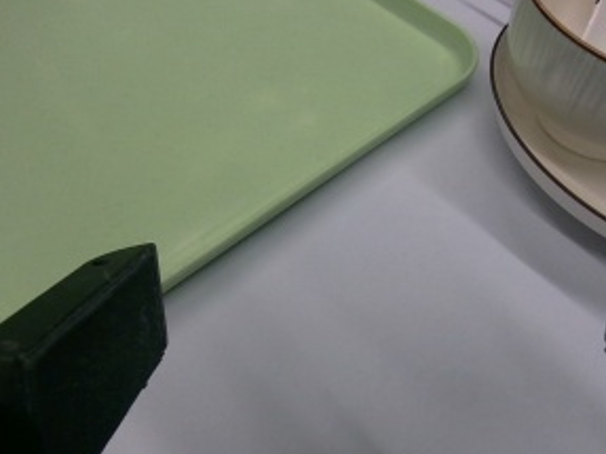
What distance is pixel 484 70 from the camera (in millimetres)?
252

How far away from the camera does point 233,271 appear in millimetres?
184

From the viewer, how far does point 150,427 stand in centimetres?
15.3

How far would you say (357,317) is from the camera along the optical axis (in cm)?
17.2

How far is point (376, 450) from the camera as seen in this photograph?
0.15 meters

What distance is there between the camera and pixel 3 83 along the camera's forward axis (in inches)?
9.55

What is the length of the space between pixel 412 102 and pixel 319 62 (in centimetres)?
5.7

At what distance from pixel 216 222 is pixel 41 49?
0.15 meters

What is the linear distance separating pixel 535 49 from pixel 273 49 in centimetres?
14.0

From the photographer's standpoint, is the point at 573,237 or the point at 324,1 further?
the point at 324,1

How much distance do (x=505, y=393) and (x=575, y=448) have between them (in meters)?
0.03

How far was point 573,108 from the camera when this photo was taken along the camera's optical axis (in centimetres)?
16.7

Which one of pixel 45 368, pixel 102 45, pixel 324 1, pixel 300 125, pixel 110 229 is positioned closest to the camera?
pixel 45 368

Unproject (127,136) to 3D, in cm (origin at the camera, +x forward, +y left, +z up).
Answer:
(22.2, 8.1, 4.2)

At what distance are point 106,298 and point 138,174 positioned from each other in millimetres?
147

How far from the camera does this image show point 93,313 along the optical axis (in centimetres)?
6.9

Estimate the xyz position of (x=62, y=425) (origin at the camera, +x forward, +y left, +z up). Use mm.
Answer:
(63, 32, -26)

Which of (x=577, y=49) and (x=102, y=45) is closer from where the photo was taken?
(x=577, y=49)

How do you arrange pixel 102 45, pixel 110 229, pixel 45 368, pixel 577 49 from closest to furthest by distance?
pixel 45 368 → pixel 577 49 → pixel 110 229 → pixel 102 45

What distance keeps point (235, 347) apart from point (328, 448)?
0.155 ft

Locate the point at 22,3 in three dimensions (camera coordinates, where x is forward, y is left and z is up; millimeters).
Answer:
(281, 161, 130)

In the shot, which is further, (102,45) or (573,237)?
(102,45)

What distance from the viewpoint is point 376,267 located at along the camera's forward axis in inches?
7.23
